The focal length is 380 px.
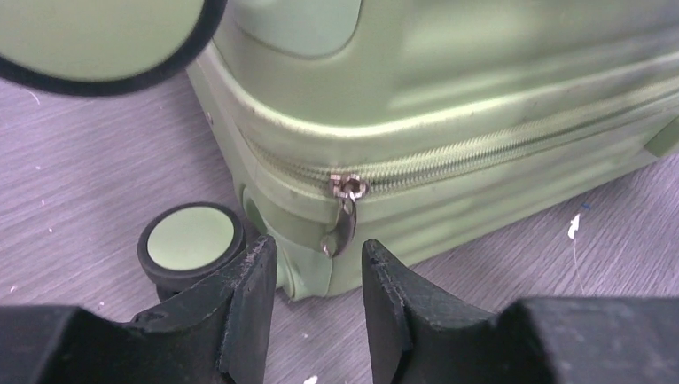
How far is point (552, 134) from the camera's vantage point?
0.592 feet

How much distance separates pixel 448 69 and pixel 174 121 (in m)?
0.266

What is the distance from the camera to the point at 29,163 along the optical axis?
0.908 ft

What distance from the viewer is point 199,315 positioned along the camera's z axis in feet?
0.238

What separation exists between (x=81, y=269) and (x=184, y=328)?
222mm

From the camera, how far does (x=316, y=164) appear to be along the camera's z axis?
0.435ft

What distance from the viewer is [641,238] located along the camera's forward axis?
11.87 inches

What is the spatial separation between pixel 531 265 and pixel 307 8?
0.808 ft

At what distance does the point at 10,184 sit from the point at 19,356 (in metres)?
0.315

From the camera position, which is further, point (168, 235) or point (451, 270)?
point (451, 270)

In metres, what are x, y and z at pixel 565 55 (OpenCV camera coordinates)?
(0.085, -0.052, 0.148)

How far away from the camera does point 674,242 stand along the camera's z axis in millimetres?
303

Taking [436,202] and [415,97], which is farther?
[436,202]

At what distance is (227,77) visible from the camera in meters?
0.132

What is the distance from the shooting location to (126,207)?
262 mm

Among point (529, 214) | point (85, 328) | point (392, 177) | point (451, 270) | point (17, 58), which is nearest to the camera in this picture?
point (85, 328)

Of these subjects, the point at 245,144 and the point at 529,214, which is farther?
the point at 529,214

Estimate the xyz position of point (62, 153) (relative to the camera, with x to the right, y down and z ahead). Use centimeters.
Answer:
(-21.5, -3.0, 28.7)

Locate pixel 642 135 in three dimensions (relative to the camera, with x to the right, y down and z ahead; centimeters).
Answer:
(18.8, -3.5, 24.3)

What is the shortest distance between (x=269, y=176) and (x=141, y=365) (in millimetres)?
101

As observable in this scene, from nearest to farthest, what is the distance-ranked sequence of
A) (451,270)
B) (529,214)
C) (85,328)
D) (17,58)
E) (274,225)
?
(85,328) → (17,58) → (274,225) → (451,270) → (529,214)

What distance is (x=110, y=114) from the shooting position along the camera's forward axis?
32.1cm

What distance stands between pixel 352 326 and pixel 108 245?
166 mm
